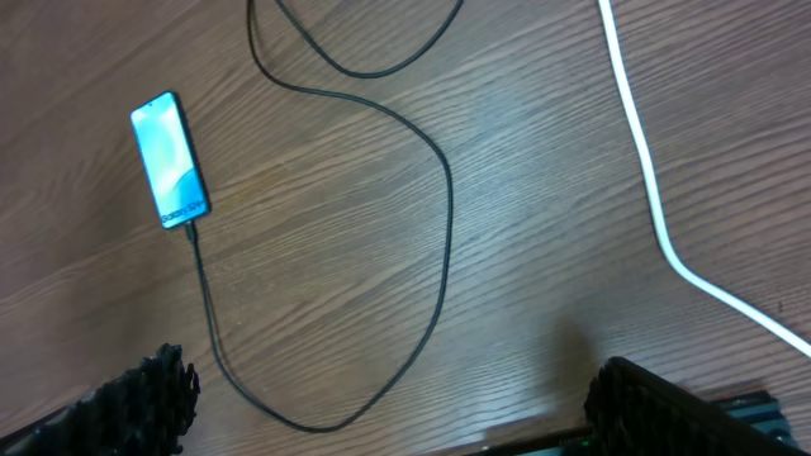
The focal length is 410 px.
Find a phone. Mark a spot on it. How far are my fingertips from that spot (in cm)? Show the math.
Where the fingertips would meet: at (401, 377), depth ≈ 9.5 cm
Phone: at (161, 133), depth ≈ 50.1 cm
Ahead = object depth − fingertip depth = 50.1 − 9.5 = 40.6 cm
Right of the fingertips ≈ -29.5 cm
Down from the fingertips ≈ -14.9 cm
Total distance = √(ahead² + right² + down²) = √(40.6² + (-29.5)² + (-14.9)²) = 52.4 cm
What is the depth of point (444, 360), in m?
0.417
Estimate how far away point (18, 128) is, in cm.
58.9
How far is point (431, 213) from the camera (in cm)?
41.5
